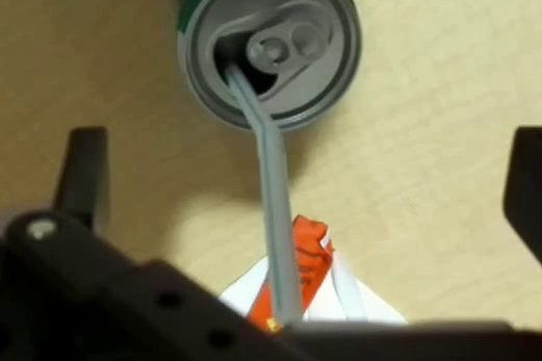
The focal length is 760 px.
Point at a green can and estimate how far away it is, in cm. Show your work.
Pixel: (265, 19)
Edge pixels: (177, 25), (353, 4)
Apparent size = √((353 − 177)² + (25 − 4)²) = 177 px
Physical size ≈ 5.2 cm
Depth = focal length × physical size / apparent size = 760 × 5.2 / 177 = 22.3 cm
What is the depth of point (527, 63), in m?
0.345
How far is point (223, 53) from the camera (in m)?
0.229
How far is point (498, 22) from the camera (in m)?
0.337
